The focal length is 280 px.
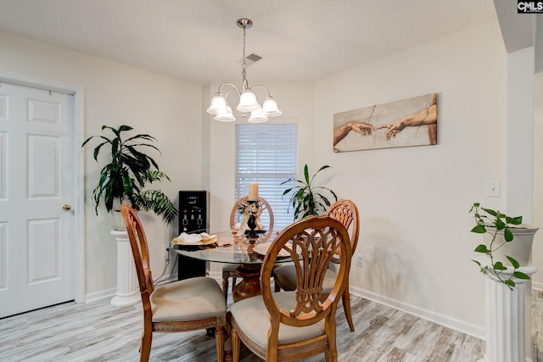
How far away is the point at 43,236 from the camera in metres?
2.66

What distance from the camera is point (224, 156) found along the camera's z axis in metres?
3.57

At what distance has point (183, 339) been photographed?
6.93 feet

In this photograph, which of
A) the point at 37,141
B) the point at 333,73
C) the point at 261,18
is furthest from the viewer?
the point at 333,73

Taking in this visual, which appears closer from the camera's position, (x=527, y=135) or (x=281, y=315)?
(x=281, y=315)

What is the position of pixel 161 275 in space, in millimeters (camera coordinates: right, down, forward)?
(-1312, 1124, 3383)

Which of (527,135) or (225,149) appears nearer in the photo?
(527,135)

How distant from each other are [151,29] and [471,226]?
3040 mm

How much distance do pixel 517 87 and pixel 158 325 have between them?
2.69m

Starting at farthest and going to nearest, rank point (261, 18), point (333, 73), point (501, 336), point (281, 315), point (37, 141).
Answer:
point (333, 73), point (37, 141), point (261, 18), point (501, 336), point (281, 315)

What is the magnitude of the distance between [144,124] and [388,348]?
3.17m

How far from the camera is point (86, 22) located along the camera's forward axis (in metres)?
2.24

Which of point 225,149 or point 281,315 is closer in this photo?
point 281,315

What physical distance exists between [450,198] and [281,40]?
77.8 inches

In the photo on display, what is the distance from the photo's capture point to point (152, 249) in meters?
3.29

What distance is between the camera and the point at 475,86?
2.23m

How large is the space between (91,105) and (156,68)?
2.60 feet

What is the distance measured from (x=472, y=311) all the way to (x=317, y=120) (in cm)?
235

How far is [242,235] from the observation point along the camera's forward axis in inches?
90.9

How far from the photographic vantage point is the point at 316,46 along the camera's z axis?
260 centimetres

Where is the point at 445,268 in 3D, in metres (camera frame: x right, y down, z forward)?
(1.47, 0.74, 2.39)

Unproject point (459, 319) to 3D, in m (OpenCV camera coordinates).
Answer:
(1.52, 1.12, 2.30)

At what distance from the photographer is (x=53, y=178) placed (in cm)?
270
